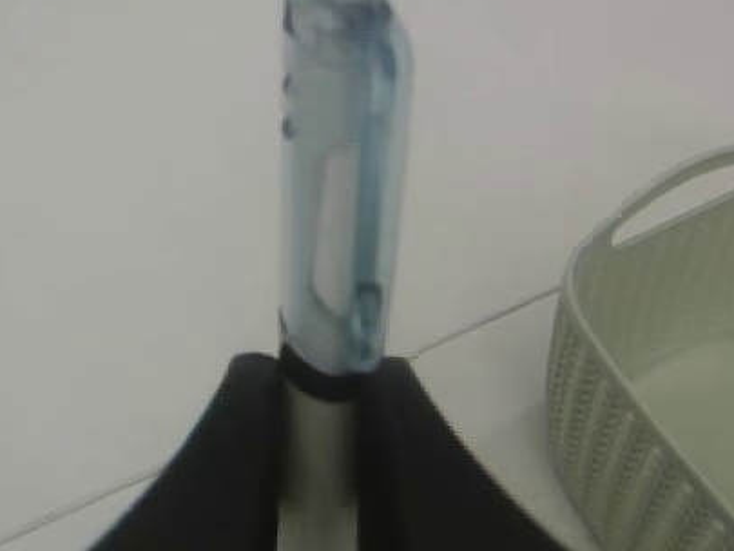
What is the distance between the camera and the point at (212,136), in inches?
Roughly 17.1in from the viewpoint.

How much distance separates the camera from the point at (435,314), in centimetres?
I'd say 37.5cm.

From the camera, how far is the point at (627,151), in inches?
About 17.8in.

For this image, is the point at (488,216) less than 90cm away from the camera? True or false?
true

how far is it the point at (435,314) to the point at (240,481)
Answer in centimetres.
That's roughly 29.0cm.

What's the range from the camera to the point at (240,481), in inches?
I'd estimate 3.5in.

